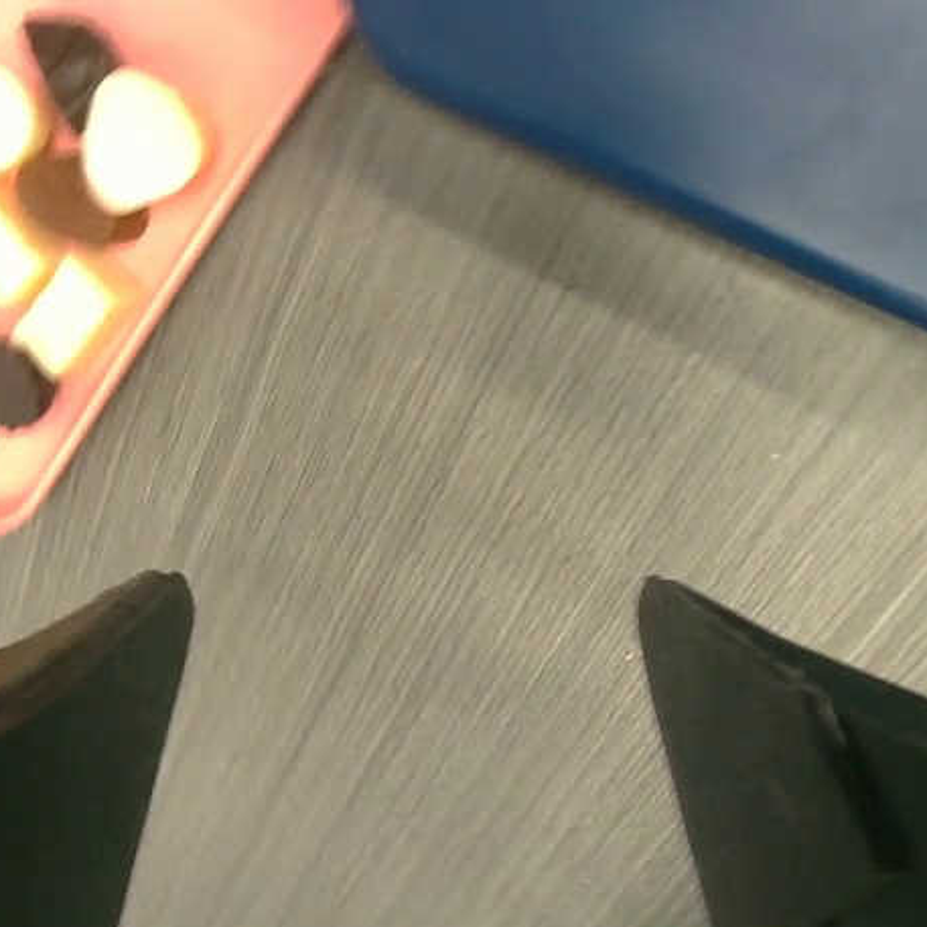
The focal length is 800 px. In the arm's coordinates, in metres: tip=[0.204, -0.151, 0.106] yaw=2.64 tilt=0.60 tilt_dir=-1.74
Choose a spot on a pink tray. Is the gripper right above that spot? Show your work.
Pink tray: at (246, 59)
Where the gripper would land: (483, 458)
Gap right in the picture ~ -0.064 m
Gap up in the picture ~ 0.107 m
Picture right, in the arm's axes = (cos(yaw), sin(yaw)) = (cos(2.64), sin(2.64)) = (-0.877, 0.481)
Picture up, in the arm's axes = (-sin(yaw), cos(yaw)) = (-0.481, -0.877)
Move = gap right * picture right + gap up * picture up = -0.064 * (-0.877, 0.481) + 0.107 * (-0.481, -0.877) = (0.005, -0.125) m
Target = tip + move = (0.204, -0.151) + (0.005, -0.125) = (0.209, -0.276) m
Length of the move = sqrt(0.005**2 + (-0.125)**2) = 0.125 m
Lined up (within 0.02 m)? 0.125 >= 0.02, so no
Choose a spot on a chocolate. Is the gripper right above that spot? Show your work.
Chocolate: at (74, 55)
Where the gripper would land: (483, 458)
Gap right in the picture ~ -0.103 m
Gap up in the picture ~ 0.105 m
Picture right, in the arm's axes = (cos(yaw), sin(yaw)) = (cos(2.64), sin(2.64)) = (-0.877, 0.481)
Picture up, in the arm's axes = (-sin(yaw), cos(yaw)) = (-0.481, -0.877)
Move = gap right * picture right + gap up * picture up = -0.103 * (-0.877, 0.481) + 0.105 * (-0.481, -0.877) = (0.040, -0.142) m
Target = tip + move = (0.204, -0.151) + (0.040, -0.142) = (0.244, -0.293) m
Length of the move = sqrt(0.040**2 + (-0.142)**2) = 0.148 m
Lined up (within 0.02 m)? 0.148 >= 0.02, so no
